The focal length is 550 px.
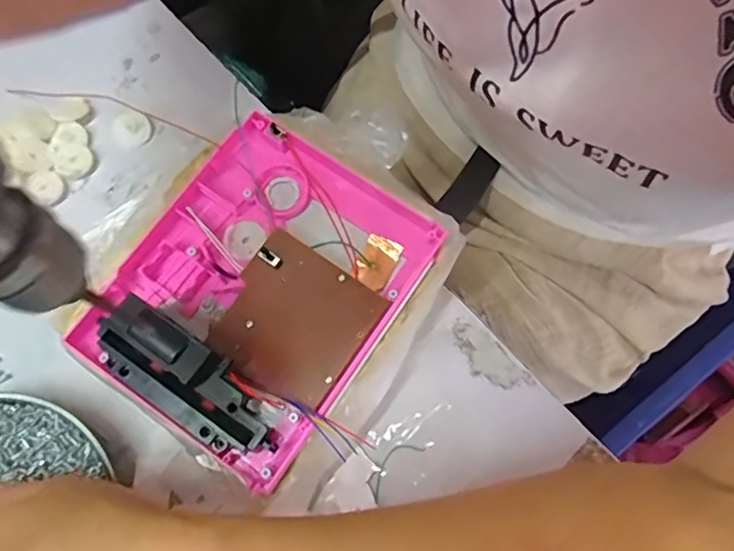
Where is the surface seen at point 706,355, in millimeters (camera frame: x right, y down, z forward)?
(367, 87, 598)

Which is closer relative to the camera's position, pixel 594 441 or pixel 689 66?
pixel 689 66

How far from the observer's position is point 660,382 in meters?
0.581

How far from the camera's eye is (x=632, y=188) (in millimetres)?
257

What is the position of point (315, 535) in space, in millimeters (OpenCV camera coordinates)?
(-18, 90, 192)

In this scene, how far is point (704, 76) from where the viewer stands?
19.7 cm

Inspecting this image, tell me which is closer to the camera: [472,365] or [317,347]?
[317,347]

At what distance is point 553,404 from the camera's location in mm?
320

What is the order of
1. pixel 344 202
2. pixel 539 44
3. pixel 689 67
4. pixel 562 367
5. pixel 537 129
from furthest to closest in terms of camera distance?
pixel 562 367
pixel 344 202
pixel 537 129
pixel 539 44
pixel 689 67

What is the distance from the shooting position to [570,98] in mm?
234

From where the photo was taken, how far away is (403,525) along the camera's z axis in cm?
19.4

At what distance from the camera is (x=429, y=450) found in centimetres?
31.0

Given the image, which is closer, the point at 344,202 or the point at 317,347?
the point at 317,347

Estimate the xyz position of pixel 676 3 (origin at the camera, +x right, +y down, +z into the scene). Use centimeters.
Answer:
(10.6, -9.3, 18.9)

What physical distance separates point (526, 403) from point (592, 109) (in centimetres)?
16.9

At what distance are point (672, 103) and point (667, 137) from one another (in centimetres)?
1.6

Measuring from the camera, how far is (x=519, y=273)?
1.322 ft

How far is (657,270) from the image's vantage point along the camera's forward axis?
0.388 meters

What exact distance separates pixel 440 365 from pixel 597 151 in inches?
5.78

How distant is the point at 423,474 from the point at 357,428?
5.0cm

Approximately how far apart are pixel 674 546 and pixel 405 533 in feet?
0.276

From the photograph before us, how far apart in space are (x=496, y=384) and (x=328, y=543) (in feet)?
0.540

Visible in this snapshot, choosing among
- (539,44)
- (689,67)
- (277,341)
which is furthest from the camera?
(277,341)
